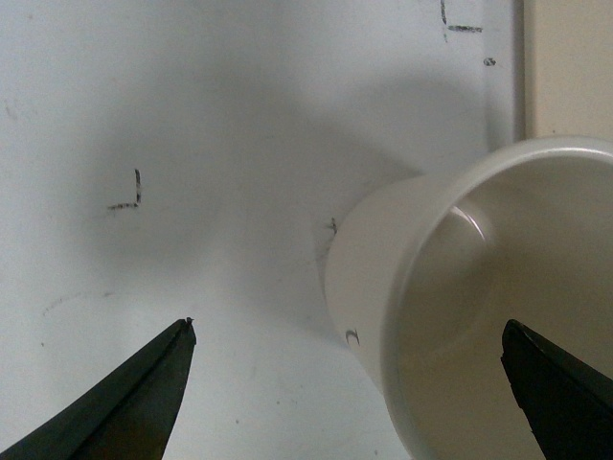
Query: Could you check if the mug located at (460, 307) is closer to the camera than 13 cm?
a: Yes
b: No
Result: b
Query: Can you tell how far the point at (170, 113) is from the camera?
a: 15.8 cm
b: 39.3 cm
c: 24.9 cm
Result: a
Query: Find the distance between the point at (307, 339) and the camera.
a: 17.0 cm
b: 7.9 cm
c: 1.7 cm
d: 3.7 cm
Result: a
Query: Would the point at (250, 262) be more than 7.7 cm from the camera in this shot?
a: Yes
b: No
Result: a
Query: Range to the point at (103, 364)?
a: 8.1 cm
b: 15.7 cm
c: 30.4 cm
d: 59.0 cm
Result: b
Query: Find the depth of the point at (377, 189).
a: 17.4 cm
b: 11.6 cm
Result: a
